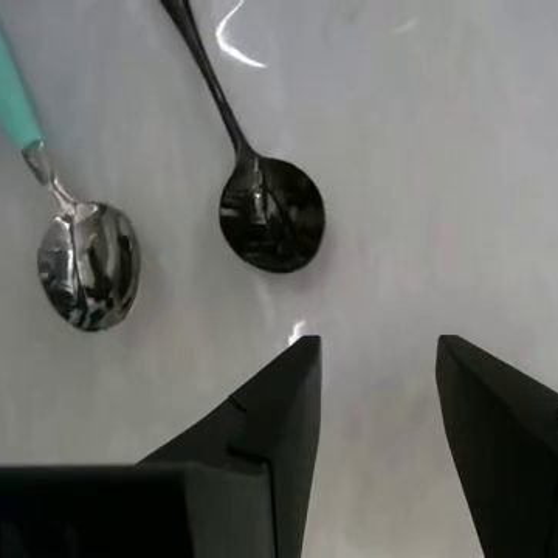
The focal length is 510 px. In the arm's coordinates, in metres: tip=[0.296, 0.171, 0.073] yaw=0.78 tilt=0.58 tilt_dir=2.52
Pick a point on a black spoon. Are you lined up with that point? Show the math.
Black spoon: at (270, 210)
Spot straight below the gripper: (395, 372)
Offset right in the image ≈ -0.042 m
Offset up in the image ≈ 0.054 m
Image right, in the arm's axes = (cos(yaw), sin(yaw)) = (cos(0.78), sin(0.78)) = (0.711, 0.703)
Image up, in the arm's axes = (-sin(yaw), cos(yaw)) = (-0.703, 0.711)
Move = offset right × image right + offset up × image up = -0.042 × (0.711, 0.703) + 0.054 × (-0.703, 0.711) = (-0.068, 0.009) m
New position = tip + move = (0.296, 0.171) + (-0.068, 0.009) = (0.228, 0.180) m
Length of the move = √((-0.068)² + 0.009²) = 0.069 m
Lined up (within 0.02 m)? 0.069 ≥ 0.02, so no
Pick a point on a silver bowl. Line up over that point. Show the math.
Silver bowl: at (82, 265)
Spot straight below the gripper: (395, 372)
Offset right in the image ≈ -0.105 m
Offset up in the image ≈ 0.035 m
Image right, in the arm's axes = (cos(yaw), sin(yaw)) = (cos(0.78), sin(0.78)) = (0.711, 0.703)
Image up, in the arm's axes = (-sin(yaw), cos(yaw)) = (-0.703, 0.711)
Move = offset right × image right + offset up × image up = -0.105 × (0.711, 0.703) + 0.035 × (-0.703, 0.711) = (-0.099, -0.049) m
New position = tip + move = (0.296, 0.171) + (-0.099, -0.049) = (0.197, 0.122) m
Length of the move = √((-0.099)² + (-0.049)²) = 0.110 m
Lined up before moving (within 0.02 m)? 0.110 ≥ 0.02, so no
